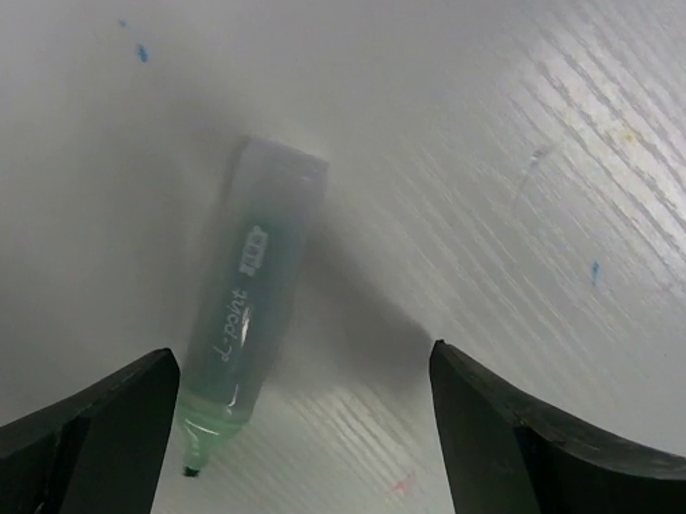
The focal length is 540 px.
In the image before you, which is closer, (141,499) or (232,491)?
(141,499)

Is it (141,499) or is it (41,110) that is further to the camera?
(41,110)

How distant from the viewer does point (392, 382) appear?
159 millimetres

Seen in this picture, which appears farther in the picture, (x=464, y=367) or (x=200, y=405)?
(x=200, y=405)

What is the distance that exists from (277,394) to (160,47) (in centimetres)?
10.2

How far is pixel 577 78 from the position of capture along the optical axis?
13.9 centimetres

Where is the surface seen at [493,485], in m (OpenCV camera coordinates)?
(0.027, 0.041, 0.096)

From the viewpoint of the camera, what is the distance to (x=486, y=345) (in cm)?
15.5

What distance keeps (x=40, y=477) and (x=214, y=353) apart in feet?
0.270

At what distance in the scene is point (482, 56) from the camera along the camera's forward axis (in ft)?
0.456

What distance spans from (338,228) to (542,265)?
0.057 m

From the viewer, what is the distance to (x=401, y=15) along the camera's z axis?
138 millimetres

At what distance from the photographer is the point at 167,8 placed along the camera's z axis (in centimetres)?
13.9

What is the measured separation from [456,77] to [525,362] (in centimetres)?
8.1

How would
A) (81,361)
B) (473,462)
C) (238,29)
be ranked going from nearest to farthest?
(473,462), (238,29), (81,361)

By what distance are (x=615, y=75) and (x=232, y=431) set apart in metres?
0.144

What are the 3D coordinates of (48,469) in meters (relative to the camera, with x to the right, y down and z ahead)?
(-0.044, 0.032, 0.078)

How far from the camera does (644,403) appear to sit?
6.18 inches

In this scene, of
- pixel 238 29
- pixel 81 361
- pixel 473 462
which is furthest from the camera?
pixel 81 361

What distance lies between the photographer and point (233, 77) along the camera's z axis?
142 mm

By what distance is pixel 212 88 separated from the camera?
143 millimetres

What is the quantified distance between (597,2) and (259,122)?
8.8 centimetres

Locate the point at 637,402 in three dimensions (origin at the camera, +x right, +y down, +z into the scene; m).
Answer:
(0.085, 0.042, 0.157)
